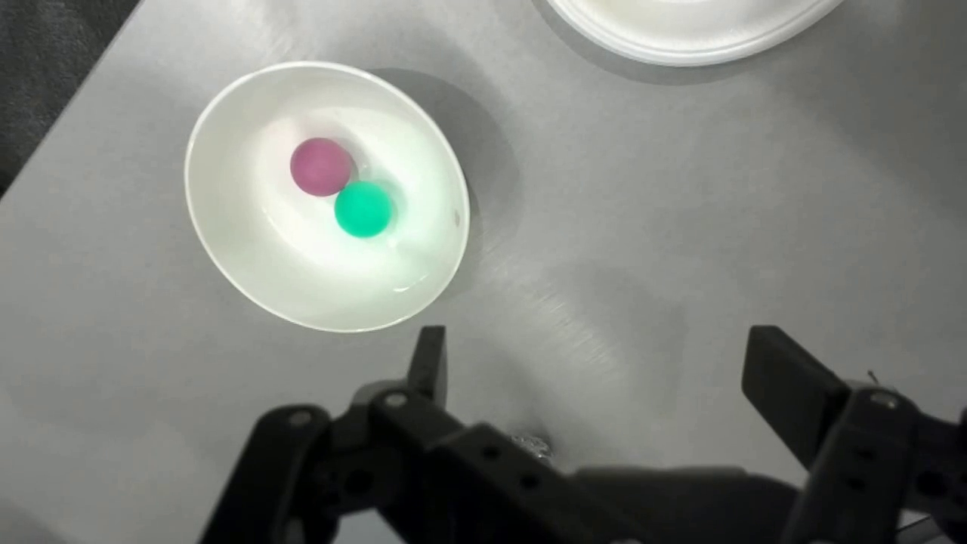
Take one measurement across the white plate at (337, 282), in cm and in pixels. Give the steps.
Real size ≈ 17.6 cm
Edges: (222, 91), (432, 301)
Size in pixels = sqrt((432 - 222)^2 + (301 - 91)^2) = 297 px
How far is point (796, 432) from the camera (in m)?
0.134
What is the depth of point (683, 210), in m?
0.406
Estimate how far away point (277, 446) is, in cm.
10.0
